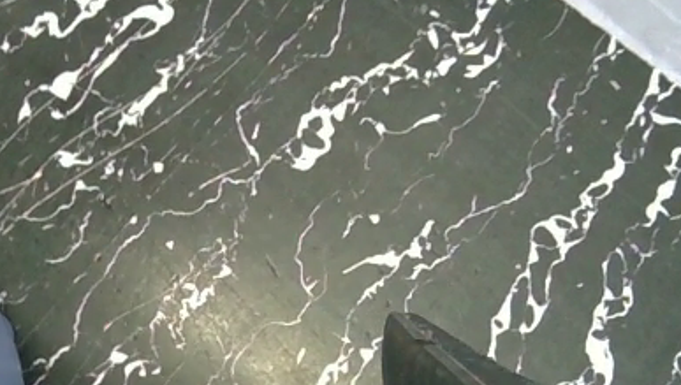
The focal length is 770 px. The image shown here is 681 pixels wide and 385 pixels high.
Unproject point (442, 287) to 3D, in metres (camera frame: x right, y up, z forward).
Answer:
(0.060, -0.058, 0.479)

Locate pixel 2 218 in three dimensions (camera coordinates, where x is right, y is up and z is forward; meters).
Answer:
(-0.205, -0.015, 0.438)

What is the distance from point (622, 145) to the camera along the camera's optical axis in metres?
0.521

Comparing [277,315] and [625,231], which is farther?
[625,231]

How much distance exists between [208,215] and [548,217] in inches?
8.30

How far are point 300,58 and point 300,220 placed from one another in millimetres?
105

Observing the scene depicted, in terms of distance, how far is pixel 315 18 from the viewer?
1.650 feet

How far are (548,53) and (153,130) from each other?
0.259m

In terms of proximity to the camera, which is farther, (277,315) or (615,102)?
(615,102)

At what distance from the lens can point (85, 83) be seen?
1.528 ft

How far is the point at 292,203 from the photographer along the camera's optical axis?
1.553ft

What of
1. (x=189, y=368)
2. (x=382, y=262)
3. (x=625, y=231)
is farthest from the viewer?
(x=625, y=231)

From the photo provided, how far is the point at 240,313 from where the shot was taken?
1.484 ft

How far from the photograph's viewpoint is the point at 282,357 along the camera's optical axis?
451mm

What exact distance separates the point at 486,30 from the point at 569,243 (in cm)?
14.6

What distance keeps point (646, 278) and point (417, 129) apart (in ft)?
0.549

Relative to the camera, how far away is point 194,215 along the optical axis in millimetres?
460

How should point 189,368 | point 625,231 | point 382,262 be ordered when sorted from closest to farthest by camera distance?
point 189,368 < point 382,262 < point 625,231

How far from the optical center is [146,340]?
438 millimetres

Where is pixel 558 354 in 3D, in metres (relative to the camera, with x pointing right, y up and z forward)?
(0.129, -0.098, 0.483)

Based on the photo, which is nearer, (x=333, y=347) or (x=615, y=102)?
(x=333, y=347)

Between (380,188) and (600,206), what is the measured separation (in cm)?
13.8

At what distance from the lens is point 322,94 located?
1.616 ft
